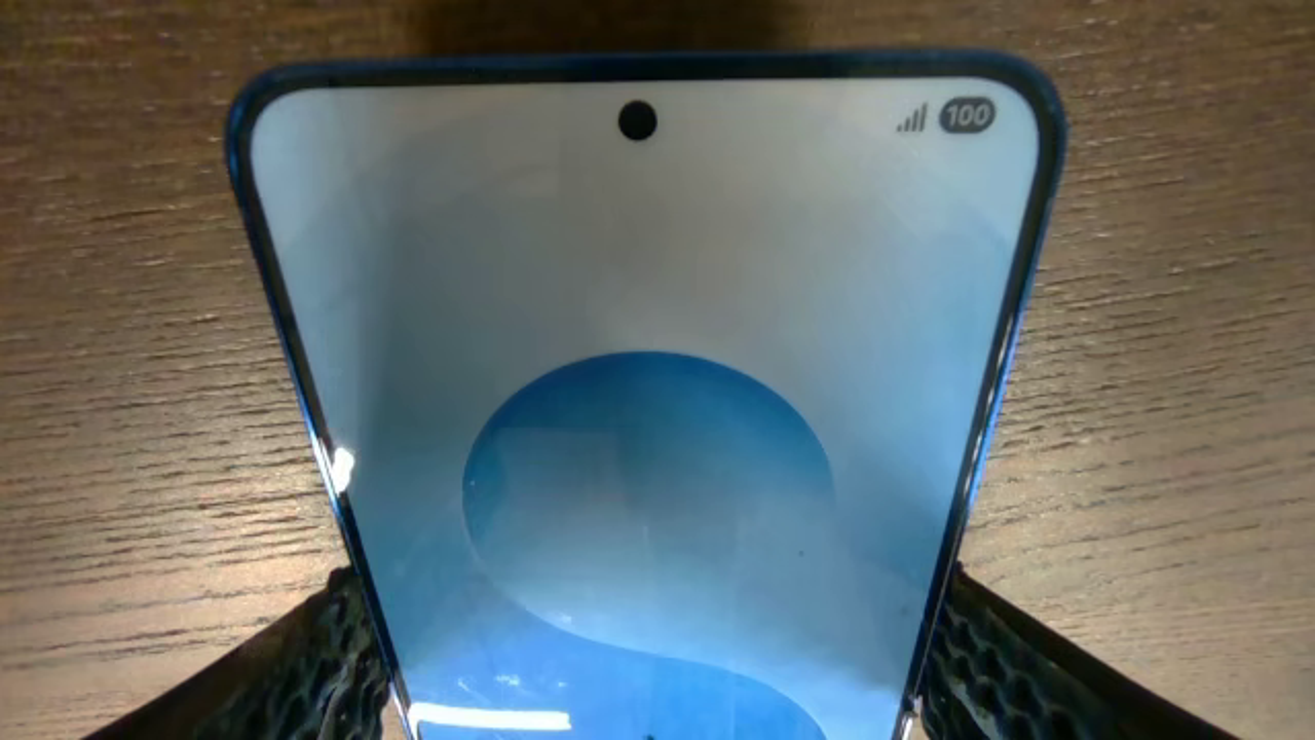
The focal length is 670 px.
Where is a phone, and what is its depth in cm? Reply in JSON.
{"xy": [646, 274], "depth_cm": 6.6}
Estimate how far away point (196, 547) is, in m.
0.113
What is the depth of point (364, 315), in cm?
6.8
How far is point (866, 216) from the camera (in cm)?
6.3
